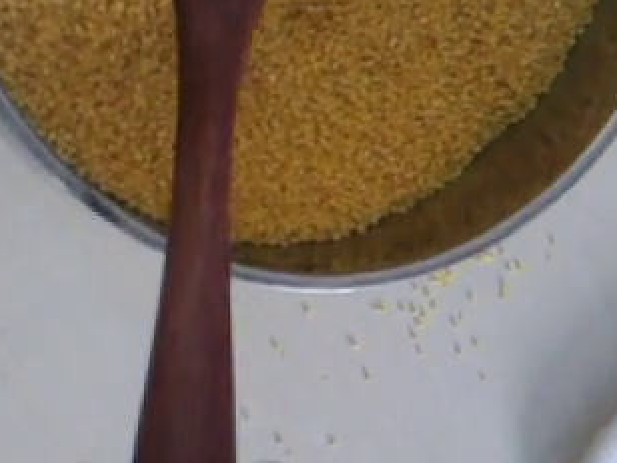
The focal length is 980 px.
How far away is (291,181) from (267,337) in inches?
2.47

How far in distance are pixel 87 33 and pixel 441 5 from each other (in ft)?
0.23

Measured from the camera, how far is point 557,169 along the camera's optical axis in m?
0.18

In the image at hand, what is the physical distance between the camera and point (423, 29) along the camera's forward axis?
191 mm

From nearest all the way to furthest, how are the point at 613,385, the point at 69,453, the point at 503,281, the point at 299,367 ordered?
the point at 69,453
the point at 299,367
the point at 503,281
the point at 613,385

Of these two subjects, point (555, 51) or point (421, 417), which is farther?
point (421, 417)

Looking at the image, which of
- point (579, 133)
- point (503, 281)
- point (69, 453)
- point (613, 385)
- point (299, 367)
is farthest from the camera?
point (613, 385)

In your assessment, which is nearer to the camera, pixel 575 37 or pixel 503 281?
pixel 575 37

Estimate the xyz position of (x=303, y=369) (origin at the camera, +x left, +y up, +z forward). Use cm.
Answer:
(0.1, -3.3, 23.8)

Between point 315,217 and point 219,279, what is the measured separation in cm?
7.7

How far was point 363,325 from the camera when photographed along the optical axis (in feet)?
0.80

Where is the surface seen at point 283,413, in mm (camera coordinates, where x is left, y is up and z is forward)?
(6, -44, 237)

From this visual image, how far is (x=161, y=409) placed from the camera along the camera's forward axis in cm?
10.0

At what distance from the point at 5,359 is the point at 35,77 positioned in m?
0.07

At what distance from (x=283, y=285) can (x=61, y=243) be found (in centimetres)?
6.7

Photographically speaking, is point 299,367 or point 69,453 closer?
point 69,453

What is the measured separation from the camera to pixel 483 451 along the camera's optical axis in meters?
0.27

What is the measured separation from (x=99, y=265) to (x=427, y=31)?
8.3 centimetres

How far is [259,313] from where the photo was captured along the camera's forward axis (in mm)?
230

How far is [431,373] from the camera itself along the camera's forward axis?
25.6 cm

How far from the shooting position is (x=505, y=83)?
0.20m

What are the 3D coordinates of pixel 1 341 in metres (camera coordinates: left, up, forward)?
(0.065, -0.023, 0.202)

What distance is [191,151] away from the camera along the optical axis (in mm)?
110
